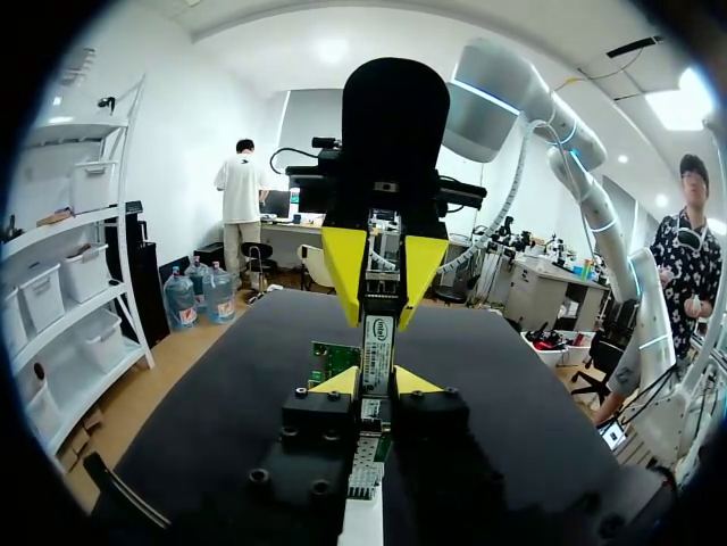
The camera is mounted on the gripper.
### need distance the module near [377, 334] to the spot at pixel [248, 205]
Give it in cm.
215.5 centimeters

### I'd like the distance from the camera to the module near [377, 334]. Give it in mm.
107 millimeters

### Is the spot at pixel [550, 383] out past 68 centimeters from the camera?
No

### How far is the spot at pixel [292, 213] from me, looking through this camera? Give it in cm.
287.1 centimeters

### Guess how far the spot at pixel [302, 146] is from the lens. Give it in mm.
2684 millimeters

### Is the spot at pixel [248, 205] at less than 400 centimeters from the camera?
Yes

